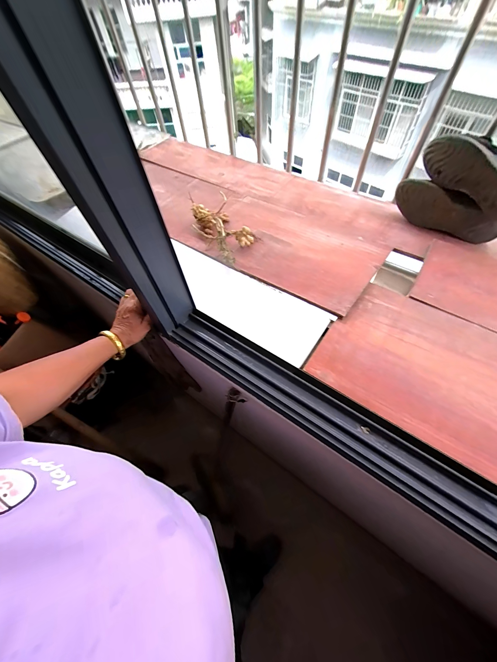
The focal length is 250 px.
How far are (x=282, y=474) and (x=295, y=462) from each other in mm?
101

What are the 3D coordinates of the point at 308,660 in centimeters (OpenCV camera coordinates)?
(22.1, 120.7, 92.4)

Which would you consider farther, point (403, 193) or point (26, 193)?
point (26, 193)

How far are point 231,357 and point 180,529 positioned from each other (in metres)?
0.296

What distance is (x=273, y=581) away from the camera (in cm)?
109.2

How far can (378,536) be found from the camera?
107.8cm

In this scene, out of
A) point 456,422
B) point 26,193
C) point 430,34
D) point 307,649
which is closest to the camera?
point 456,422

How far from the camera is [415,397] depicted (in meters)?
0.415

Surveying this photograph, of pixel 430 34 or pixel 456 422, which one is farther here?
pixel 430 34

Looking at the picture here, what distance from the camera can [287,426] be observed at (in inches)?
56.01

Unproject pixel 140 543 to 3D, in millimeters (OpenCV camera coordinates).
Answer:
(-88, 174, 206)

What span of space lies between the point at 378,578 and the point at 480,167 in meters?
1.417

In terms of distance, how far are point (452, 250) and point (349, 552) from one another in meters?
1.263

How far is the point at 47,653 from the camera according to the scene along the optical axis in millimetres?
136

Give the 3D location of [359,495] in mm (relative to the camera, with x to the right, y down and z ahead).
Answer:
(517, 770, 1179)

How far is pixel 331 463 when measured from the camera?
1.279 metres

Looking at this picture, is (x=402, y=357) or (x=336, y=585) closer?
(x=402, y=357)

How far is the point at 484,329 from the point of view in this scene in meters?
0.475

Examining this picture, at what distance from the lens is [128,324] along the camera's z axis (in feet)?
1.620

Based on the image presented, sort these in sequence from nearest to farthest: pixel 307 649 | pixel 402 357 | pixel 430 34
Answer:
1. pixel 402 357
2. pixel 307 649
3. pixel 430 34

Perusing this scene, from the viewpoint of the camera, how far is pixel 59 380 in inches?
15.46

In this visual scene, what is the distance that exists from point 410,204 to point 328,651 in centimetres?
152.9

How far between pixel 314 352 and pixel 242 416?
3.803 ft
